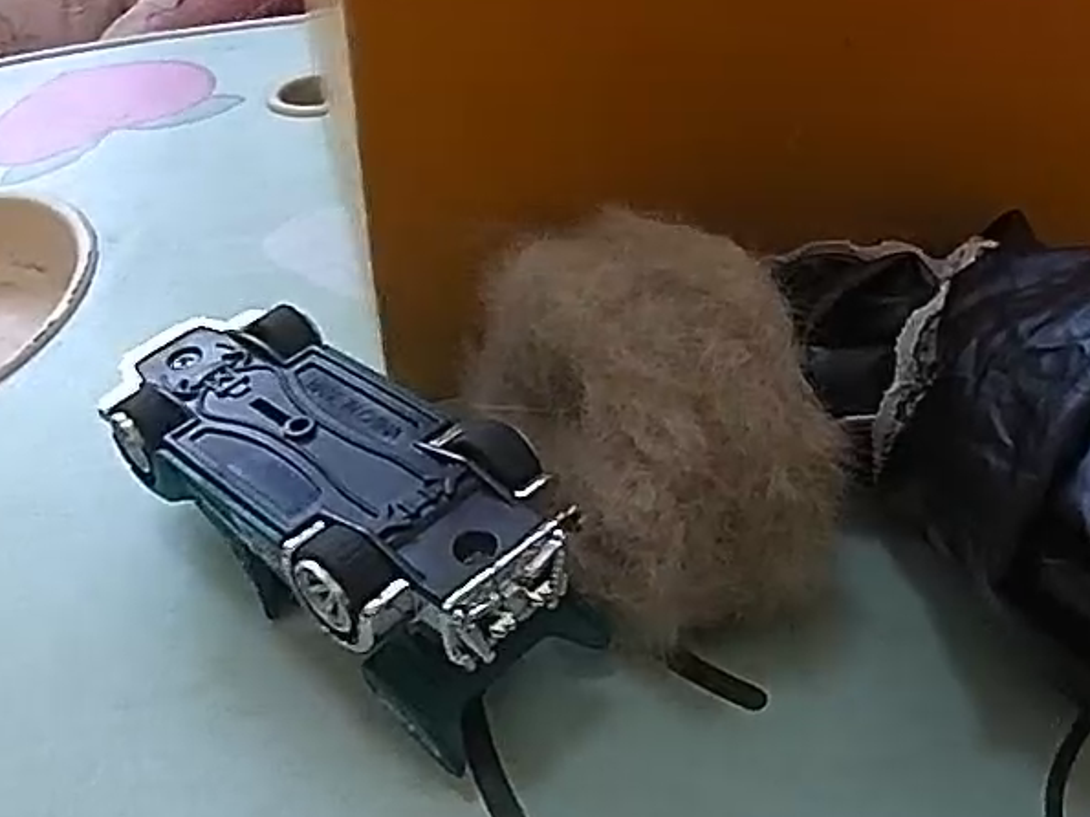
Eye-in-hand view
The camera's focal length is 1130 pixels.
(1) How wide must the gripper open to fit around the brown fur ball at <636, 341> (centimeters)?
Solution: 3.1 cm.
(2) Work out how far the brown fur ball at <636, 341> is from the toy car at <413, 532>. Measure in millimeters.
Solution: 32 mm.
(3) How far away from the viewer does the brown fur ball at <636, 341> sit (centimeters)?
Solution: 12.1 cm.
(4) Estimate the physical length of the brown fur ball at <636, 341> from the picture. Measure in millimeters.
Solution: 50 mm.
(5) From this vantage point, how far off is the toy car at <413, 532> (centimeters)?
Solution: 11.8 cm.
